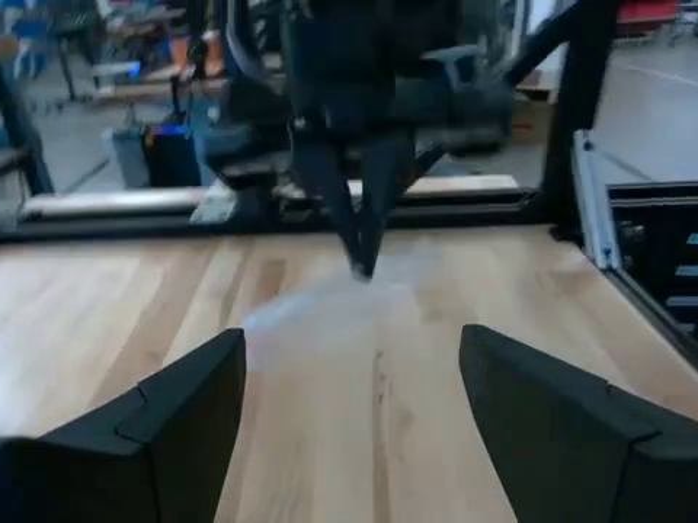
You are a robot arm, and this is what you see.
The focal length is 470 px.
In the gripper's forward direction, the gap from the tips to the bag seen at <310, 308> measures 31.9 centimetres.
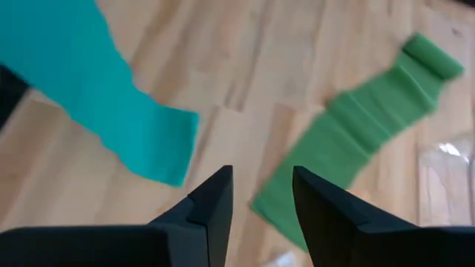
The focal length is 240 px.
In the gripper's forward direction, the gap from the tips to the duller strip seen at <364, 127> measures 25.1 centimetres.
